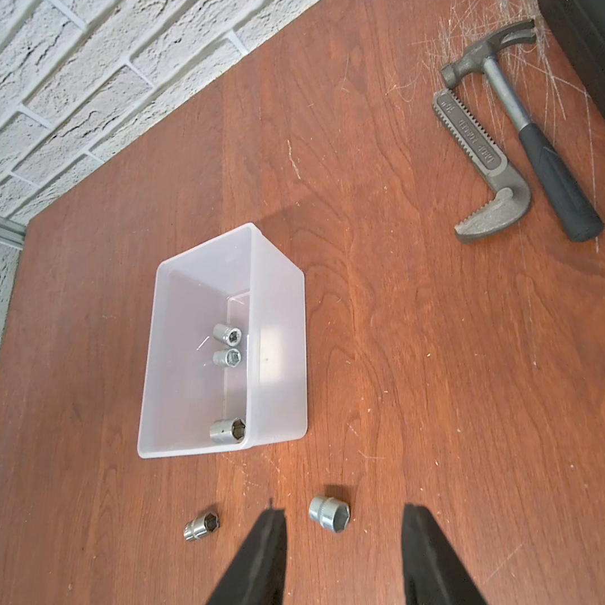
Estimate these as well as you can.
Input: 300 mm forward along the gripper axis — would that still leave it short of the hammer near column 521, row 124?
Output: nope
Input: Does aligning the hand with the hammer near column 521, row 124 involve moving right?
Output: yep
